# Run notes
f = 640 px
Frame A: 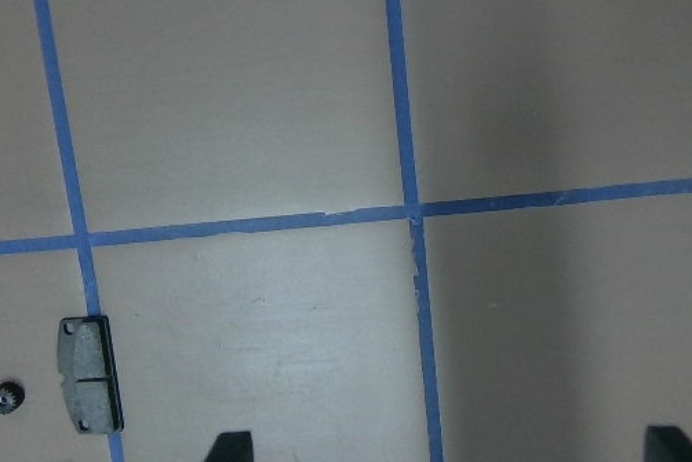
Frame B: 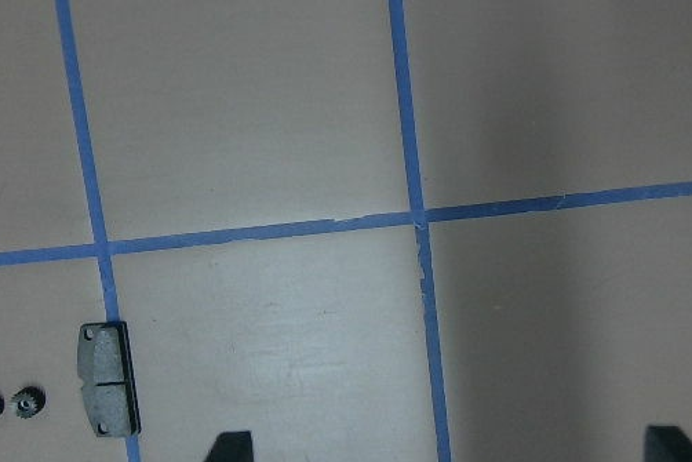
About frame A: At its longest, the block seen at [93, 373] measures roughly 8.8 cm.
